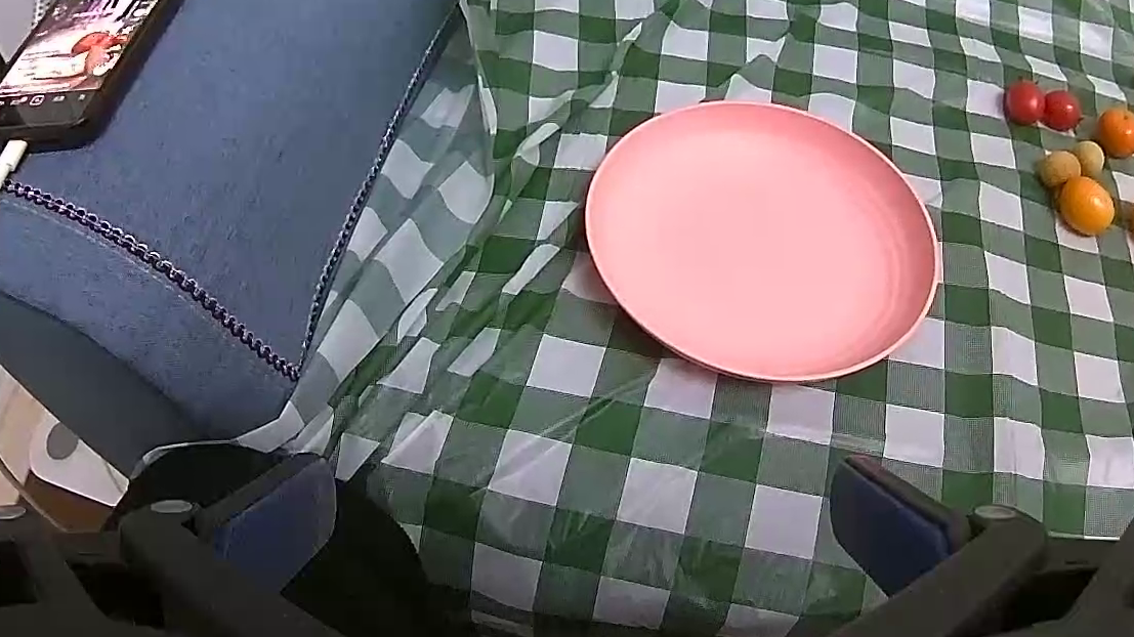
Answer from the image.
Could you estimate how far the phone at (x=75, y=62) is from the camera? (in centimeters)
27.1 centimeters
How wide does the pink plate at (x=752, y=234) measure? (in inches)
7.8 inches
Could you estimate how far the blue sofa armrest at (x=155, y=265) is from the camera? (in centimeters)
25.8 centimeters
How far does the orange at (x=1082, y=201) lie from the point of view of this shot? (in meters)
0.424 meters
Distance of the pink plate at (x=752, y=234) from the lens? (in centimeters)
42.9 centimeters
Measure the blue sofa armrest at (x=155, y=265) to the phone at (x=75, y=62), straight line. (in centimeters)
10.9 centimeters
